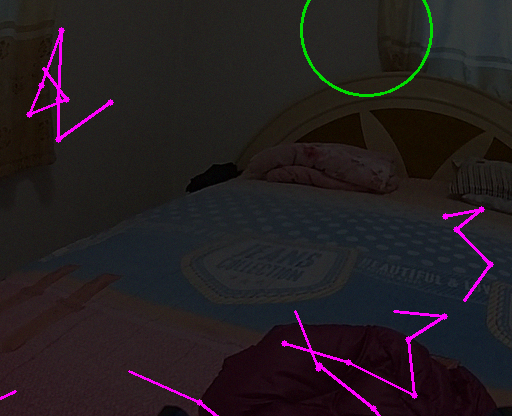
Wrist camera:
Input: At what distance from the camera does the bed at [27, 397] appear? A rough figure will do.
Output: 0.4 m
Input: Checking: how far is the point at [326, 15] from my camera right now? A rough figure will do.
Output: 2.0 m
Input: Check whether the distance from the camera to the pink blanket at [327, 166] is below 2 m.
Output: Yes
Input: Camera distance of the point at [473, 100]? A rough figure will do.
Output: 1.7 m
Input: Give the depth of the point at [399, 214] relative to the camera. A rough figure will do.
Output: 1.2 m
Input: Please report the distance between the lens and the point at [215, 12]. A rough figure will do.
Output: 2.3 m
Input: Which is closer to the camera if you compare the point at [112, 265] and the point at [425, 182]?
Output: The point at [112, 265]
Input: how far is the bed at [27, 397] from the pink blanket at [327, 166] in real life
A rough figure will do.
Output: 1.3 m
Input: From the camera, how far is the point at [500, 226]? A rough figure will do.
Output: 1.2 m
